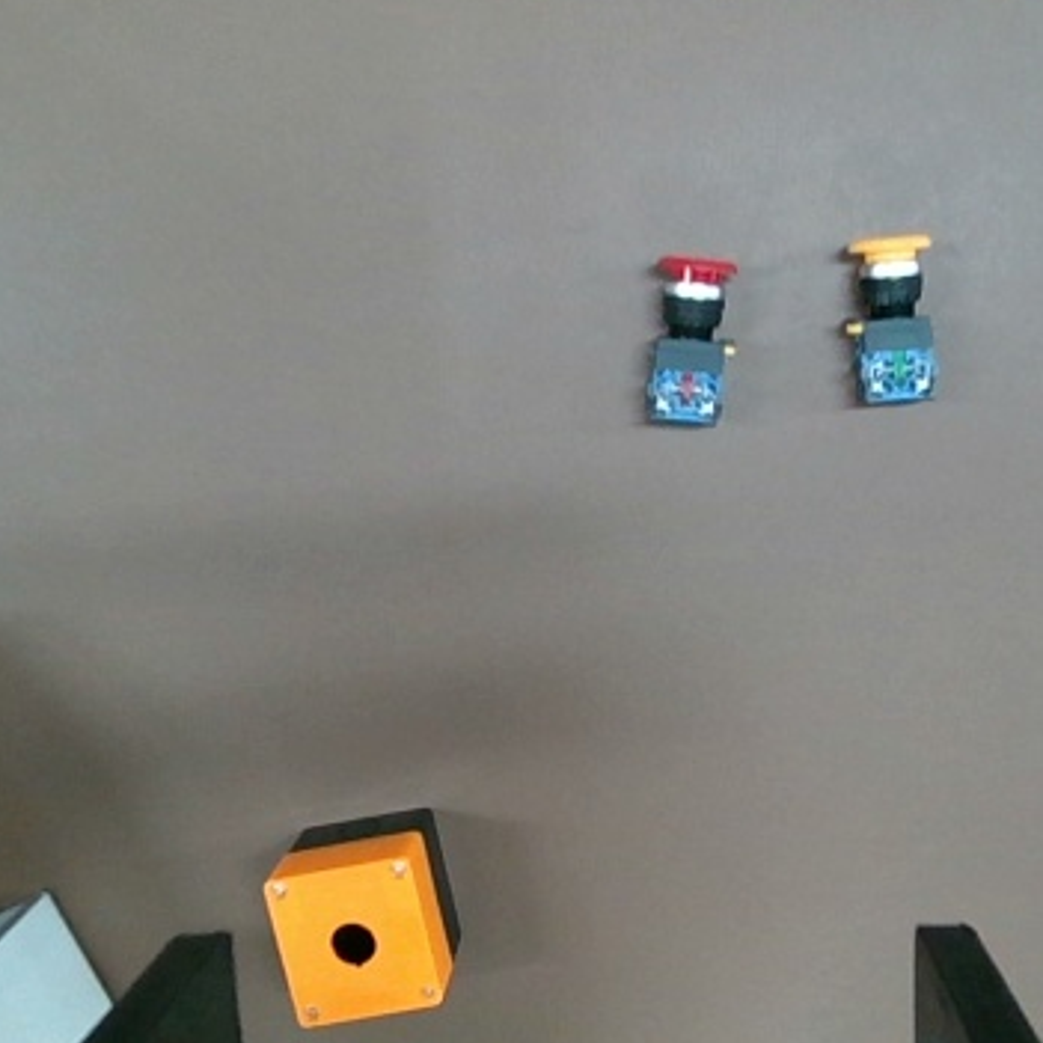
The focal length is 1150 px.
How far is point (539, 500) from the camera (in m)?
0.577
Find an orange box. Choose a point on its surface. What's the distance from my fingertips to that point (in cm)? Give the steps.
Where the fingertips would meet: at (575, 949), depth ~ 16.4 cm
Orange box: at (358, 898), depth ~ 54.2 cm
Ahead = object depth - fingertip depth = 54.2 - 16.4 = 37.8 cm
Right of the fingertips ~ -12.8 cm
Down from the fingertips ~ 11.4 cm
Straight-line distance = sqrt(ahead**2 + right**2 + down**2) = sqrt(37.8**2 + (-12.8)**2 + 11.4**2) = 41.5 cm
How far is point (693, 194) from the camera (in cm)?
55.2
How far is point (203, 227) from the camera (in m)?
0.555
